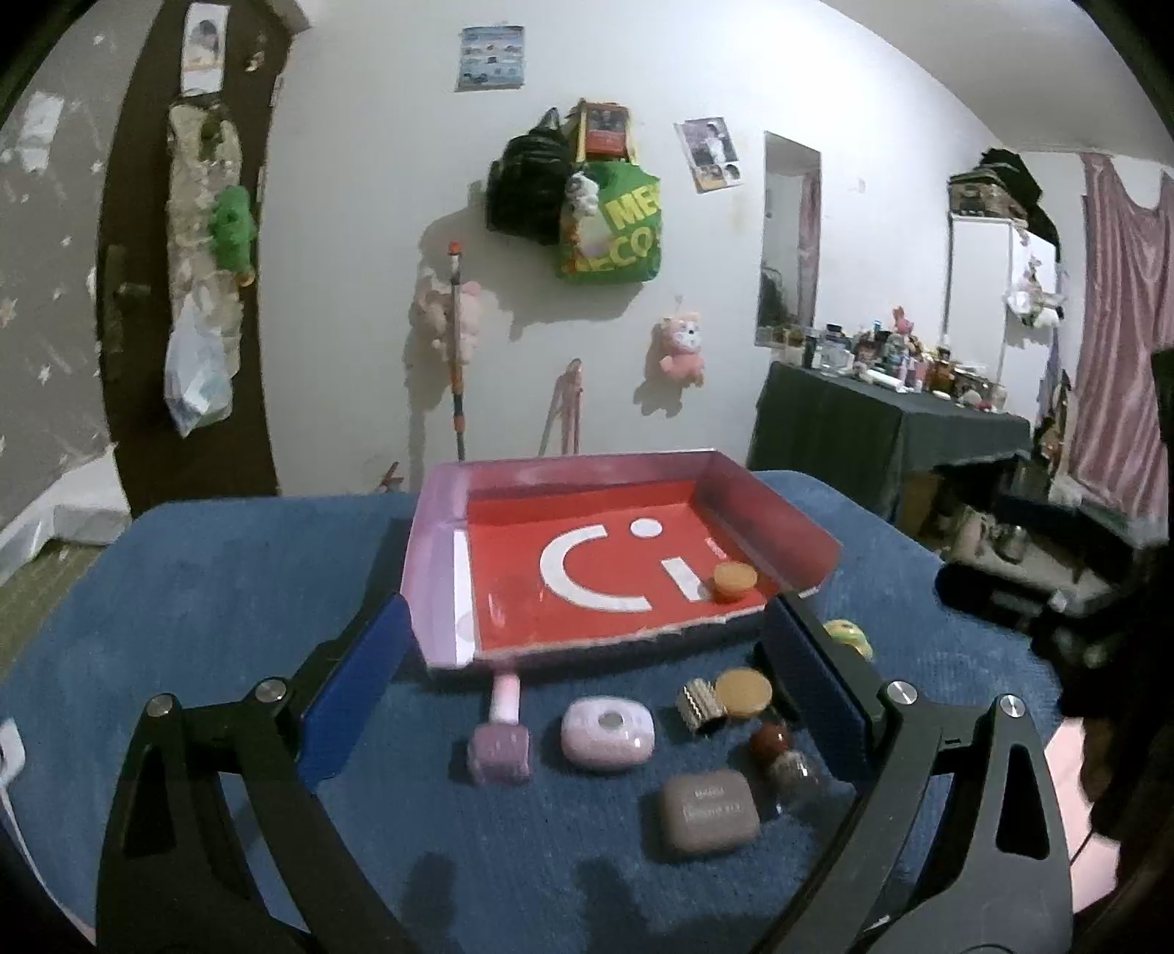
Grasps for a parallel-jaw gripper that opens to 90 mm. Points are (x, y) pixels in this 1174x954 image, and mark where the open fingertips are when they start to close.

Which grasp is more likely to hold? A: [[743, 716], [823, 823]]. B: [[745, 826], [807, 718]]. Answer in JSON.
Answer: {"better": "A", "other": "blocked"}

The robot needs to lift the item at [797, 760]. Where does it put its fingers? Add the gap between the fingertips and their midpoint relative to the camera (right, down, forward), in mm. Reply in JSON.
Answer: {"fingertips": [[748, 727], [807, 816]], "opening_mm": 72, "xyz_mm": [108, 169, 194]}

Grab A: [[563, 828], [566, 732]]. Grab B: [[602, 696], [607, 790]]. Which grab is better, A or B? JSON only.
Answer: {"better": "B", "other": "finger_hits_object"}

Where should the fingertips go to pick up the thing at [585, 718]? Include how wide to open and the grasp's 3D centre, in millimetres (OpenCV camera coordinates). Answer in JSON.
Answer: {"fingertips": [[542, 738], [668, 740]], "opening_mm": 72, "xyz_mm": [13, 153, 222]}

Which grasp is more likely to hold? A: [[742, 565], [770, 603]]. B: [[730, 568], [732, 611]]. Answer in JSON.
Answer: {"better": "B", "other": "slips"}

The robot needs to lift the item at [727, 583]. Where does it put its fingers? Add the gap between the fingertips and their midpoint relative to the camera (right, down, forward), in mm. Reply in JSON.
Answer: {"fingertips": [[699, 580], [764, 596]], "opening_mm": 58, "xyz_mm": [127, 103, 362]}

